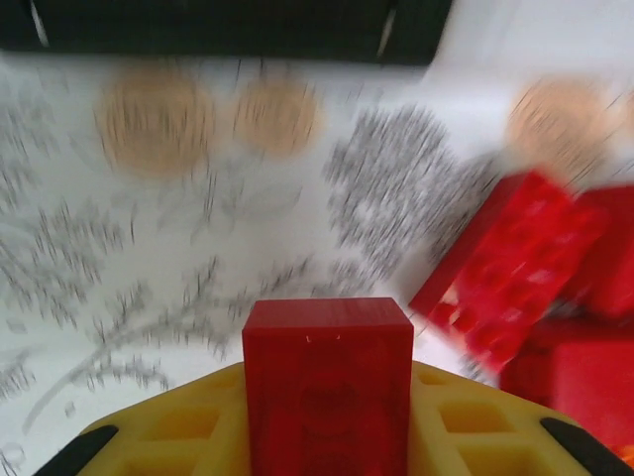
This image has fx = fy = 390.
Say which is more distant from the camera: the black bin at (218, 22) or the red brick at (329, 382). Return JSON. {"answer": "black bin"}
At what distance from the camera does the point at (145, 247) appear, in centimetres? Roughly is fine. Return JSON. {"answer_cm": 13}
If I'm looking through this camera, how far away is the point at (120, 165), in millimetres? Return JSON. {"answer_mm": 132}
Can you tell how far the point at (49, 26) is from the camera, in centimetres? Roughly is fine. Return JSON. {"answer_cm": 10}
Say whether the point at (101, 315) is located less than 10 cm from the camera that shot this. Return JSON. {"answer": false}
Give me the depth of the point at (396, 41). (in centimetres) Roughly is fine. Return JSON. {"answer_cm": 10}
